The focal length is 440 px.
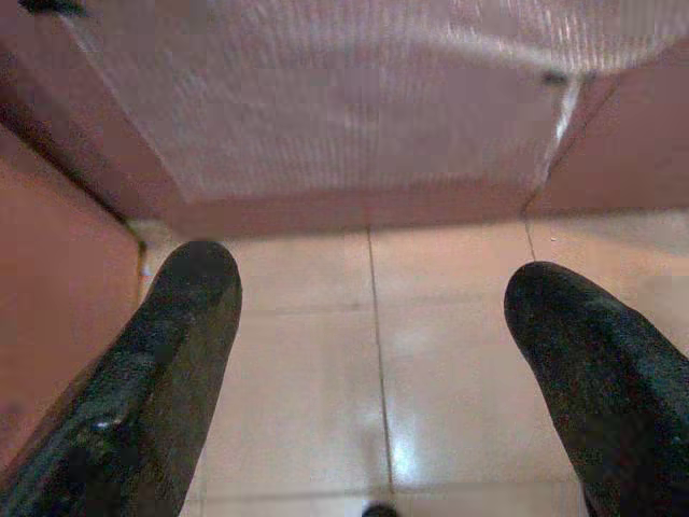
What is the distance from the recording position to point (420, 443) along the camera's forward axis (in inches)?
27.22

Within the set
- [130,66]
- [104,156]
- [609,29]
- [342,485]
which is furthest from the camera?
[342,485]

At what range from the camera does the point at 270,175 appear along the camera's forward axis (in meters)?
0.59

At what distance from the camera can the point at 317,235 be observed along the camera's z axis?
2.681 ft

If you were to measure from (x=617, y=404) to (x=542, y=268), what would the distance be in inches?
1.50

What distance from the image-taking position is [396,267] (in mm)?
787

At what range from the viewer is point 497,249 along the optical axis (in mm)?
787

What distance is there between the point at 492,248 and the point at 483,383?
0.24 metres

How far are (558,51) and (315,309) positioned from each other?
21.20 inches

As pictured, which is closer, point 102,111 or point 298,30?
point 298,30

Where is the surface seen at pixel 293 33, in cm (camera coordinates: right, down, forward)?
(-4.5, -19.5, 37.4)

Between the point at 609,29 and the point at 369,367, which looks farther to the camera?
the point at 369,367

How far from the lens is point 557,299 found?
0.282 ft

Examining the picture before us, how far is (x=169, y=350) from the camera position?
2.58 inches

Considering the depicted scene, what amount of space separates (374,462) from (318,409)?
121 millimetres

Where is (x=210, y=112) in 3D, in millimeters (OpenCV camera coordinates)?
(-146, -158, 468)

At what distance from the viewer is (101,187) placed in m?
0.63

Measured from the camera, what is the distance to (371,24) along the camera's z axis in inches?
14.24

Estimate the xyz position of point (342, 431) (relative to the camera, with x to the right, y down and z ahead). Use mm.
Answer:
(-3, 284, 704)

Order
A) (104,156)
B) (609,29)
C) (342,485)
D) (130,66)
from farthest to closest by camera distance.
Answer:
(342,485) → (104,156) → (130,66) → (609,29)

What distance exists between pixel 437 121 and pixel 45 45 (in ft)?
1.28

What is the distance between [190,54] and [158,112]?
0.318ft

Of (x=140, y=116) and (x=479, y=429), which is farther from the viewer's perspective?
(x=479, y=429)
